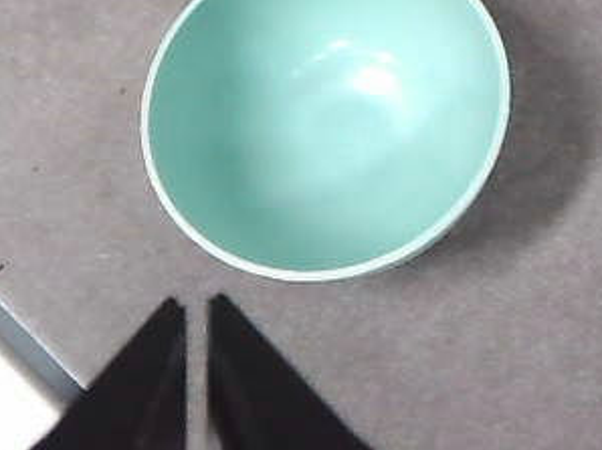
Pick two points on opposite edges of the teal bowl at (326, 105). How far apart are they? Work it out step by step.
Physical size ~ 12.5 cm
Opposite edges: (142, 108), (508, 108)
Size in pixels = 508 - 142 = 366 px
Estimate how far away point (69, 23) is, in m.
0.409
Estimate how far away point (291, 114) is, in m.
0.352
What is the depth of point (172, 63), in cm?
33.6
